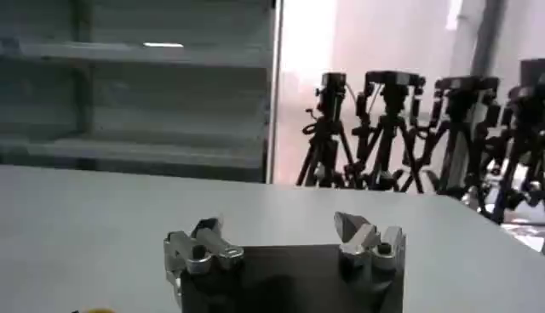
nearer item, point (299, 192) vs point (65, 97) = point (299, 192)
point (526, 197) depth from viewpoint (m) = 1.08
3D dist point (301, 292) to point (65, 97) (m) = 1.53
point (271, 281) camera range (m) = 0.13
point (299, 192) → point (76, 112) length (m) = 1.30
